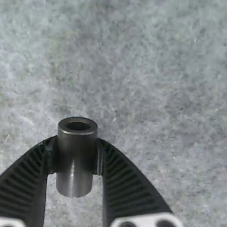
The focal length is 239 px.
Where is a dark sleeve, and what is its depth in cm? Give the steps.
Pixel: (76, 161)
Endpoints: (75, 197), (77, 117)
Apparent span = √((77 − 75)² + (197 − 117)²) = 80 px
True span ≈ 3.9 cm
Depth = focal length × true span ÷ apparent span = 239 × 3.9 ÷ 80 = 11.7 cm
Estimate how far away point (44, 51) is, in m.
0.125
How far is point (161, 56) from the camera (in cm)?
12.4
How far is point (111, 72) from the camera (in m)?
0.127
